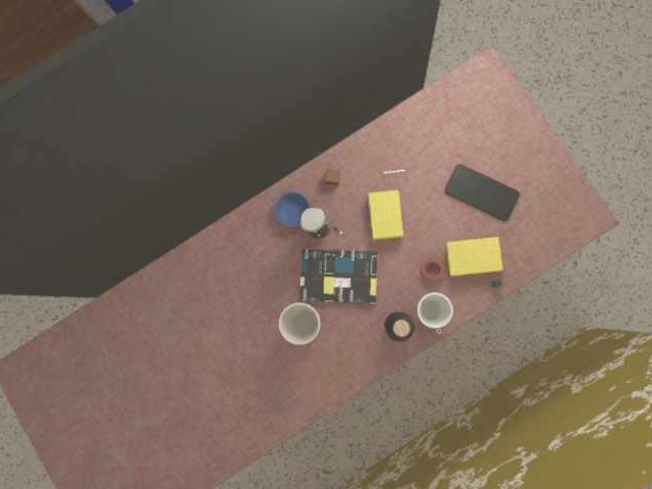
Say the depth of the sponge at (385,215).
A) 2.25 metres B) 0.72 metres C) 1.27 metres
-> C
the depth at the spot at (583,270)?
A) 1.99 metres B) 0.99 metres
-> A
Quick one: depth of the book at (338,276)?
A) 2.34 metres B) 0.71 metres C) 1.29 metres
-> C
Now find how far the sponge at (385,215) is from the bottle at (399,326).
A) 0.52 metres B) 0.19 metres C) 0.31 metres D) 0.86 metres
-> C
Which has more distance from the camera: the bottle at (399,326) or the spot at (94,449)?
A) the spot at (94,449) B) the bottle at (399,326)
-> A
